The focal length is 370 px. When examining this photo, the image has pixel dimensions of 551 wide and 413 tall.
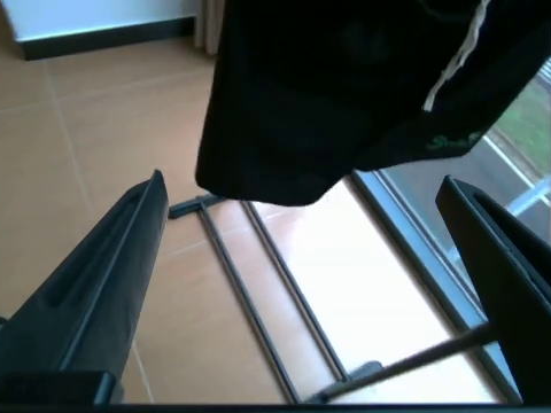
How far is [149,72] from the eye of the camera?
1691 mm

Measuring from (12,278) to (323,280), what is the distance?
38.29 inches

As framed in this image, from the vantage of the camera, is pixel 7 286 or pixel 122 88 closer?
pixel 7 286

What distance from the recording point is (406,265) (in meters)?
1.344

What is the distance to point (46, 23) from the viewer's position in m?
1.589

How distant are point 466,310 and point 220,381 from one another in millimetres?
826

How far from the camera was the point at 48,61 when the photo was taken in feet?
5.329

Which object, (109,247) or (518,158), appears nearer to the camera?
(109,247)

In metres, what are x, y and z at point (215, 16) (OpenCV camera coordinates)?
(-0.265, -0.834, 1.617)

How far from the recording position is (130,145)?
145.1 centimetres

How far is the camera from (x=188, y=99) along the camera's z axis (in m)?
1.638

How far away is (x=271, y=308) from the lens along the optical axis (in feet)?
3.860

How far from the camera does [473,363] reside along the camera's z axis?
1.180 m

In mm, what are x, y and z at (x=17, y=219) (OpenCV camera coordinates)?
(-853, 44, 1211)

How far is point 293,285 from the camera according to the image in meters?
1.224

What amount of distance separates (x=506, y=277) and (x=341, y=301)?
1.149m

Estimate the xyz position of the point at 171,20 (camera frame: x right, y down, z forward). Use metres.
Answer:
(-0.514, -0.923, 1.819)

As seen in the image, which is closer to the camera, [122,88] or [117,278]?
[117,278]

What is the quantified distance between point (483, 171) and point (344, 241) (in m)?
0.509

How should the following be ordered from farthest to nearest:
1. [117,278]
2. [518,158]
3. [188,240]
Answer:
[188,240] → [518,158] → [117,278]

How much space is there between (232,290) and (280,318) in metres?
0.177

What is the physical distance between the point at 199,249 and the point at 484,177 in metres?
0.917

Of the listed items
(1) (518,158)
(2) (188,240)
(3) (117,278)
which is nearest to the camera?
(3) (117,278)
